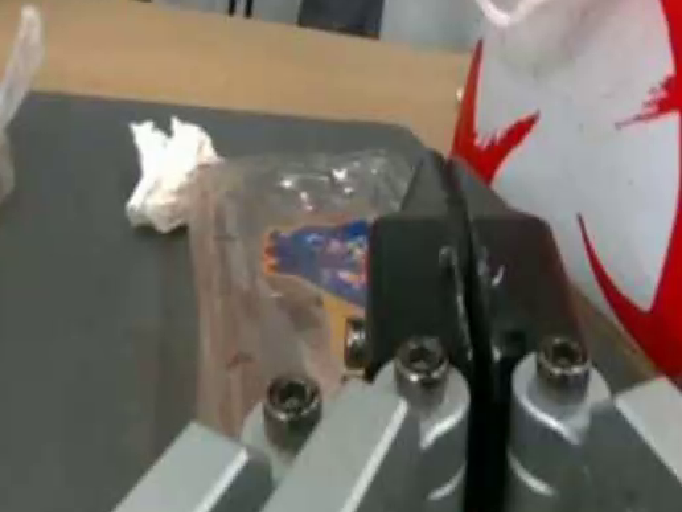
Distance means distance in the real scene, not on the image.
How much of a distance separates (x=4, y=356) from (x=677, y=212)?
26.6 cm

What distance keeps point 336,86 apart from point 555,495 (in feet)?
1.686

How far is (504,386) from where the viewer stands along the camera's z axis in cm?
9.9

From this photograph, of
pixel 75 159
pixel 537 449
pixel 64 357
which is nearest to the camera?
pixel 537 449

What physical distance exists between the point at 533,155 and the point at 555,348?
0.270m

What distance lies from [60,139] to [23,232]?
0.092m

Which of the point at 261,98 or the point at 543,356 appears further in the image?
the point at 261,98

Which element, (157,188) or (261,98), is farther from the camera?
(261,98)

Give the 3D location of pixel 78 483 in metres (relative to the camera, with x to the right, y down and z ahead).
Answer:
(-0.078, 0.051, 0.200)

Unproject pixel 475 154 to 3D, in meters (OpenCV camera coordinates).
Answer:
(0.090, -0.051, 0.420)

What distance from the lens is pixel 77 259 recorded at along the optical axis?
0.287m

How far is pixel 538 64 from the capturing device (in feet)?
1.080

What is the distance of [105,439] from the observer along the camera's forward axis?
215 millimetres

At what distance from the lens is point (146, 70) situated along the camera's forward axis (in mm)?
497

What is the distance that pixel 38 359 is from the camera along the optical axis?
0.236 metres

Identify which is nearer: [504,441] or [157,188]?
[504,441]

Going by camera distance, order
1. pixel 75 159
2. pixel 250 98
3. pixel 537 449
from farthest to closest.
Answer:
pixel 250 98, pixel 75 159, pixel 537 449

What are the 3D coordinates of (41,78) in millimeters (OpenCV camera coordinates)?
(-200, -90, 441)

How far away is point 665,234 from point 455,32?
3309 mm

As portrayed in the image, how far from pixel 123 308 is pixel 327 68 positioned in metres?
0.398

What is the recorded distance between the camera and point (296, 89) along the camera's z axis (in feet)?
1.803

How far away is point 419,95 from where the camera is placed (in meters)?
0.627

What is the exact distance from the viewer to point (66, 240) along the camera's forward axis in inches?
11.65
